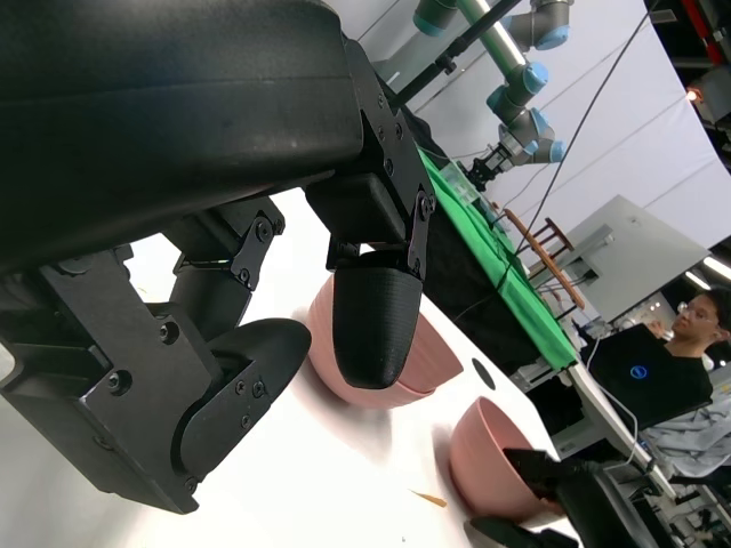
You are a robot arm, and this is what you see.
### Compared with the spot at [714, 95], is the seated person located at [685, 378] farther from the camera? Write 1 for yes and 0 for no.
0

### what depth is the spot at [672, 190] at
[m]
2.348 meters

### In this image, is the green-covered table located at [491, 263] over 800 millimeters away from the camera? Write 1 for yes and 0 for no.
1

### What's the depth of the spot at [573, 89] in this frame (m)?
2.115 meters

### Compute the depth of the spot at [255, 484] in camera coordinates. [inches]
9.0 inches

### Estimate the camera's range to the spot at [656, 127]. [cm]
221.5 centimeters

